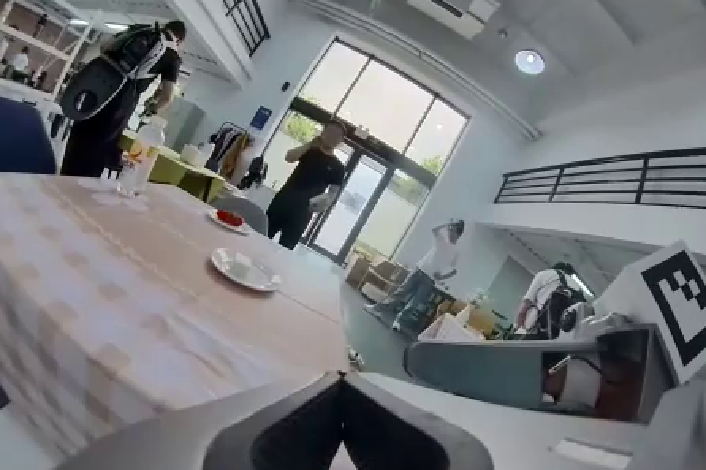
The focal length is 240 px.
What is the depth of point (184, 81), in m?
3.74
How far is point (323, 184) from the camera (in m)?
1.92
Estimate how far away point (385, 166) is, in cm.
447.4
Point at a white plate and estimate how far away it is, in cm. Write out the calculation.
Pixel: (238, 266)
Endpoints: (213, 255), (278, 287)
Apparent size = √((278 − 213)² + (287 − 255)²) = 72 px
True size ≈ 14.5 cm
Distance = focal length × true size / apparent size = 240 × 14.5 / 72 = 48.3 cm
